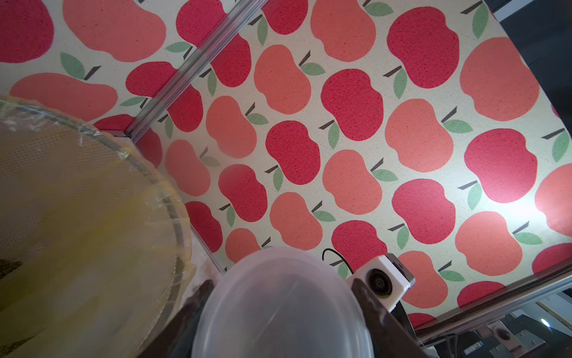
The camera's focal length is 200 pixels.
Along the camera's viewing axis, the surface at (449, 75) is 496 mm out.
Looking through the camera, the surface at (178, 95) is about 635 mm away.
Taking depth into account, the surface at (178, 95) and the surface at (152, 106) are 85 mm apart.
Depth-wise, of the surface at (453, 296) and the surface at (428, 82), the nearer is the surface at (428, 82).
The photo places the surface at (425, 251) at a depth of 575 mm.
